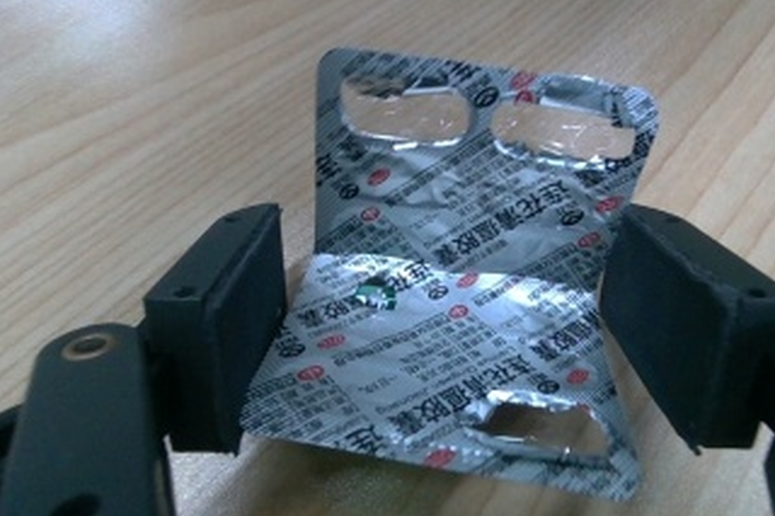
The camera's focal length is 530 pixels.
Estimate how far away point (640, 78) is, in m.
0.13
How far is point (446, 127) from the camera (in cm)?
8.7
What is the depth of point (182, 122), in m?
0.13
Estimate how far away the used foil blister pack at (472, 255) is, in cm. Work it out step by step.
Real size ~ 6.0 cm
Edges: (437, 465), (505, 69)
Apparent size = sqrt((505 - 437)**2 + (465 - 69)**2) = 402 px
Depth = focal length * real size / apparent size = 530 * 6.0 / 402 = 7.9 cm
